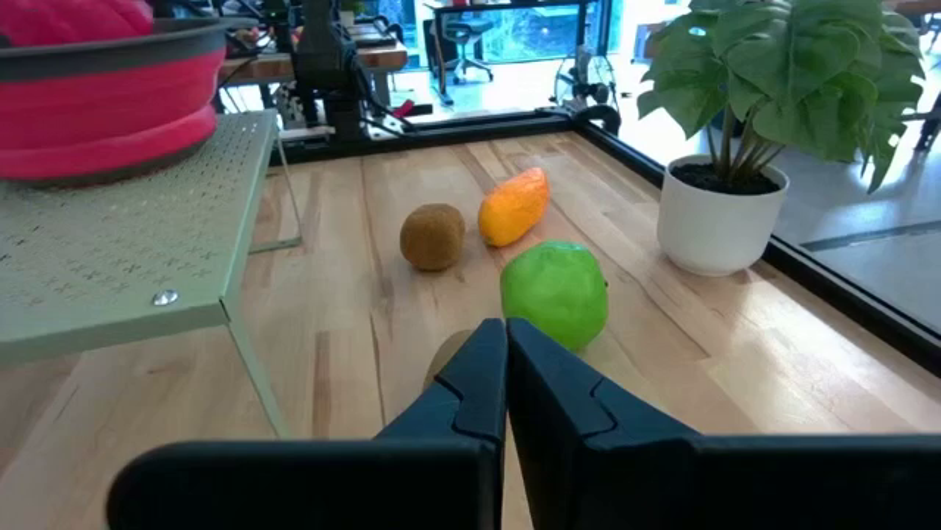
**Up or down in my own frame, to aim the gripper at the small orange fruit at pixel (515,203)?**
Down.

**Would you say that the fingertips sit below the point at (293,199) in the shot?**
Yes.

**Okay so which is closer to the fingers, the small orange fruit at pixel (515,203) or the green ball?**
The green ball.

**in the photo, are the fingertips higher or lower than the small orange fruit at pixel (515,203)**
Lower.

